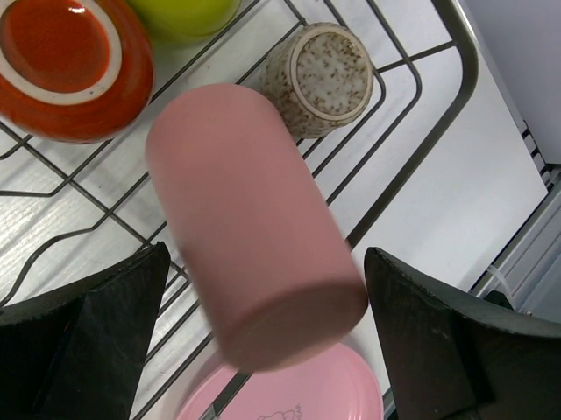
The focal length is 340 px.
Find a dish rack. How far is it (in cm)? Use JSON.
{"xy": [67, 201], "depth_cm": 22.6}
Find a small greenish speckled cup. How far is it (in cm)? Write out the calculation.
Location: (318, 74)
Opposite edges: (292, 38), (349, 122)
Size in pixels = √((349 − 292)² + (122 − 38)²) = 102 px
True size ≈ 6.3 cm
Distance from the camera = focal length × true size ÷ size in pixels = 340 × 6.3 ÷ 102 = 21.0 cm
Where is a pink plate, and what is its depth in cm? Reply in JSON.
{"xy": [334, 387], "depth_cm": 31.5}
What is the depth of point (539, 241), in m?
0.409
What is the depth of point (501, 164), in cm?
37.4
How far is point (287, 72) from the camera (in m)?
0.207
